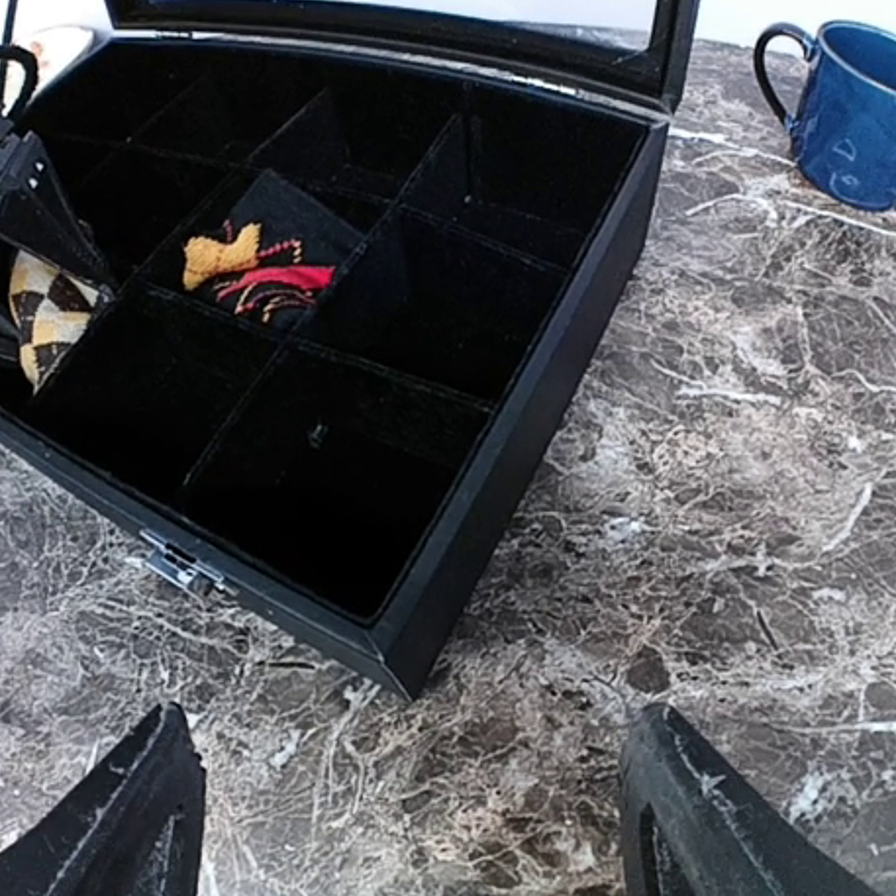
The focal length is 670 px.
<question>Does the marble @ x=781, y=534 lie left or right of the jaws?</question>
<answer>right</answer>
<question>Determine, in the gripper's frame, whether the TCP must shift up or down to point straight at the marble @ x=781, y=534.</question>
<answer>down</answer>
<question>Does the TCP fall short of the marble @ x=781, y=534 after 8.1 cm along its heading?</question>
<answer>yep</answer>
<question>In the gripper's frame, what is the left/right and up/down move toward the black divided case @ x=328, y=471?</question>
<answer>3.2 cm left, 3.2 cm down</answer>
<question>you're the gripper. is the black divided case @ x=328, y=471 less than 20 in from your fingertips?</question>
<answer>yep</answer>
